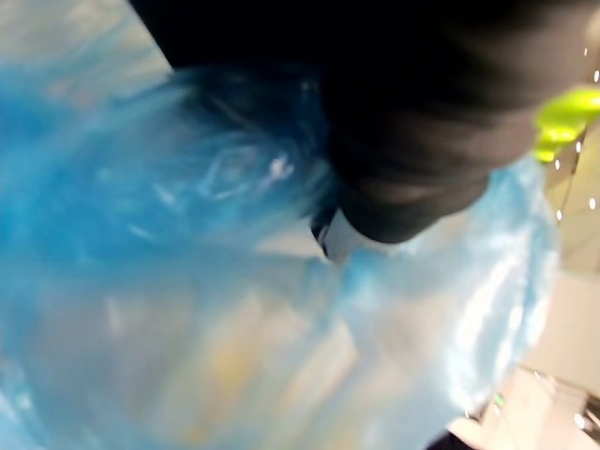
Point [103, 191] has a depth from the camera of 112mm.
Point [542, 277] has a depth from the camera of 145mm.
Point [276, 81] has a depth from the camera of 101mm.
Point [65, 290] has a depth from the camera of 106mm.
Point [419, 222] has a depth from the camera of 81mm.
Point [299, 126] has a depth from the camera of 108mm.
